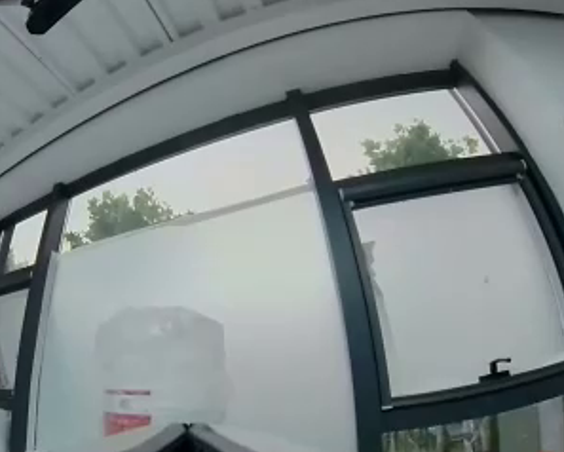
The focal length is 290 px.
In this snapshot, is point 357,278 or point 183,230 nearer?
point 357,278

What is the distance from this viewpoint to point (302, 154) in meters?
1.464

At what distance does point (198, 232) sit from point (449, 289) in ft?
3.476

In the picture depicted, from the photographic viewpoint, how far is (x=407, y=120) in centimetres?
150.6

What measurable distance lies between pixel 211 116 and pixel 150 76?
40.0 cm

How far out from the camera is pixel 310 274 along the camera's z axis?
1.131m

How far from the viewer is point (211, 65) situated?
1446 mm

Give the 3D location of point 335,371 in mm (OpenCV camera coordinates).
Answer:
(203, 482, 929)

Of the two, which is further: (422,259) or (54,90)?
(54,90)

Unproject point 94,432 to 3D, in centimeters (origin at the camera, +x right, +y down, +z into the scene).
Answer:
(-81.5, 92.9, 89.3)

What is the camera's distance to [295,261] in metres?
1.171

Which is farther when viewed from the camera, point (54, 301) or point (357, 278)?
point (54, 301)

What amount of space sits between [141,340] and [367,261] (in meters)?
0.865

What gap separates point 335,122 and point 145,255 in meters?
1.191

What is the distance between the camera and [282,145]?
152.6cm

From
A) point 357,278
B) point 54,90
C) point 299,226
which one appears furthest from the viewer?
point 54,90

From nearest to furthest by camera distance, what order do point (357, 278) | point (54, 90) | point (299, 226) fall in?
1. point (357, 278)
2. point (299, 226)
3. point (54, 90)

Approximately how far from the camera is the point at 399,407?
803mm

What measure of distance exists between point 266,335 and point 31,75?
1986 mm

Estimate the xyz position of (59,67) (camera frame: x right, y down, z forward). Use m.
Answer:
(-1.211, -1.033, 1.335)

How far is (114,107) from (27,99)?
670mm

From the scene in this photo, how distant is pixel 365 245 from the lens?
1129 mm

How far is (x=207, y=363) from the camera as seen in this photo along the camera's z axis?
0.451 metres
